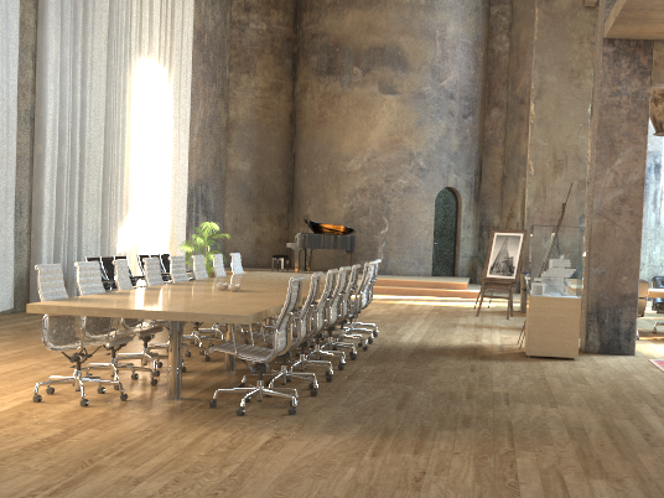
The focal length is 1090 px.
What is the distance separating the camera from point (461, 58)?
27571mm

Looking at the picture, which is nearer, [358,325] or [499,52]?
[358,325]

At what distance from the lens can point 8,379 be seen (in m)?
9.28

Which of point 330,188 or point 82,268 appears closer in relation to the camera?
point 82,268

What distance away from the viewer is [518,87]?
1098 inches

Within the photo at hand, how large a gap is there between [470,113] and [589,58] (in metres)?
7.94

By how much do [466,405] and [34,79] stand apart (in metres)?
10.00

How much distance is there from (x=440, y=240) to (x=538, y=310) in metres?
15.3

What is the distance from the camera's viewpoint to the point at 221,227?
27.6 metres

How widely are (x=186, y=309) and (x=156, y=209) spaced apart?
14.0m

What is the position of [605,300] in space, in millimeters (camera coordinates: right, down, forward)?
(3367, 633, 13252)

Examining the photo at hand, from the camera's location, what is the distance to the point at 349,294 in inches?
473

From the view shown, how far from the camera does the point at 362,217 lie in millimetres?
27197

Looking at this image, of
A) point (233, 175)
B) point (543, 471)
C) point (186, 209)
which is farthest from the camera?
point (233, 175)

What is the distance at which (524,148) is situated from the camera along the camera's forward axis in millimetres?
27548

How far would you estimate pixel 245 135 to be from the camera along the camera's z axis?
28.1 metres

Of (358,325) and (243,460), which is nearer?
(243,460)

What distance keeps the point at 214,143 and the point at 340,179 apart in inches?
127

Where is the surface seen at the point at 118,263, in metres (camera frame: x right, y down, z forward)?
(-1.92, 0.13, 9.93)

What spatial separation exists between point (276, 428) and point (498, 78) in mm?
22395

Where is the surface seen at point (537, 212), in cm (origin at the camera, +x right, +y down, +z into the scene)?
(383, -68, 2021)

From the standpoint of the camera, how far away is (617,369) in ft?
38.3

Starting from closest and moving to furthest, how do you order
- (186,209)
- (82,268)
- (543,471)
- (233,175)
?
(543,471), (82,268), (186,209), (233,175)
